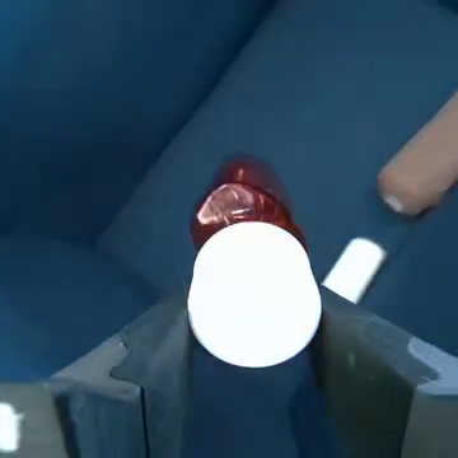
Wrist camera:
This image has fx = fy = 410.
Operator: Robot, how far up or down in your own frame do you need to shift to line up with the bottle at pixel x=255, y=298? I need it in cm.
Robot: up 1.3
Operator: Determine the left-right offset of the bottle at pixel x=255, y=298 from the fingertips. I need it in cm.
Robot: left 0.2
Operator: How far from the camera would you say the bottle at pixel x=255, y=298 is? I need it in cm. Just the number.
Robot: 8.6
